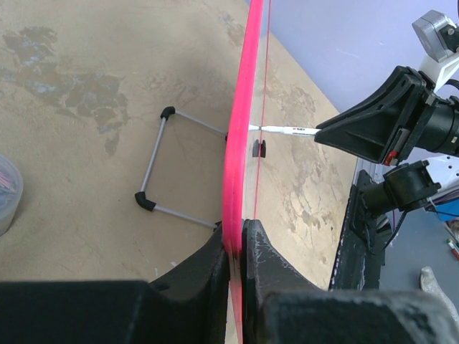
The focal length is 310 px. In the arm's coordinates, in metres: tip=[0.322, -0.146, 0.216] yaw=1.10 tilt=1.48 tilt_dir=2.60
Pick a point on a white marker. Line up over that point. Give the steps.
White marker: pixel (304, 132)
Going straight down, the gripper lands at: (111, 304)
Gap right in the picture ≈ 0.136 m
Gap up in the picture ≈ 0.194 m
Picture right, in the arm's axes = (cos(yaw), sin(yaw)) = (cos(1.10), sin(1.10)) = (0.454, 0.891)
Picture up, in the arm's axes = (-sin(yaw), cos(yaw)) = (-0.891, 0.454)
Move = gap right × picture right + gap up × picture up = 0.136 × (0.454, 0.891) + 0.194 × (-0.891, 0.454) = (-0.111, 0.209) m
Goal = tip + move = (0.322, -0.146) + (-0.111, 0.209) = (0.211, 0.063) m
Distance to move = √((-0.111)² + 0.209²) = 0.237 m
Lined up before the move (within 0.02 m)? 0.237 ≥ 0.02, so no
